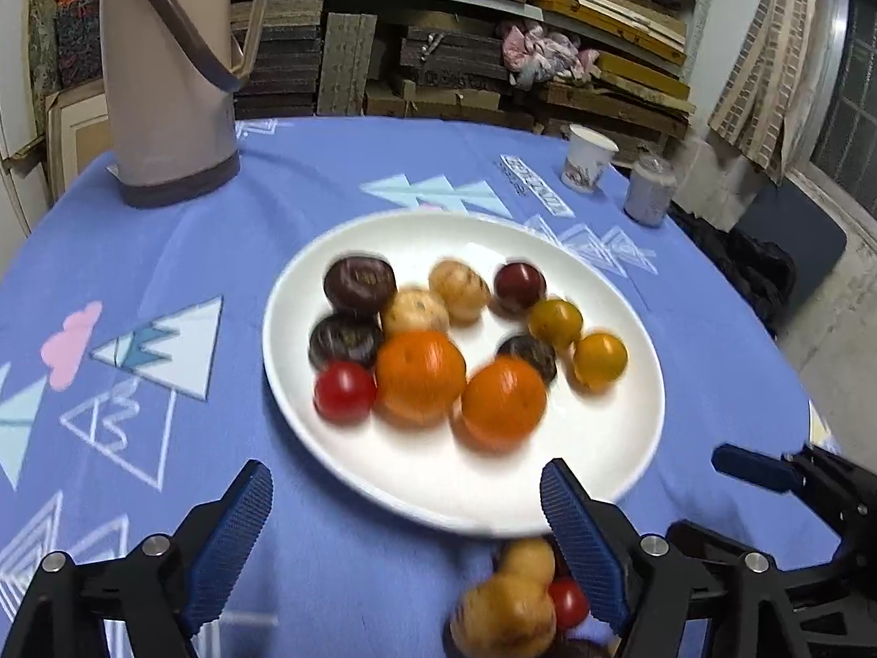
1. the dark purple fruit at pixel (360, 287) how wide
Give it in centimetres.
4.2 cm
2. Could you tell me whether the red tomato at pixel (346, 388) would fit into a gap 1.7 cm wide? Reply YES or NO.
NO
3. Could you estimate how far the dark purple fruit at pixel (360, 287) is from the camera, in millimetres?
217 mm
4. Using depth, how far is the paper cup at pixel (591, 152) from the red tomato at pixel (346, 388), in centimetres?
48.3 cm
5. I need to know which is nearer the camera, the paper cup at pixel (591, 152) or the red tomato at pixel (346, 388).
The red tomato
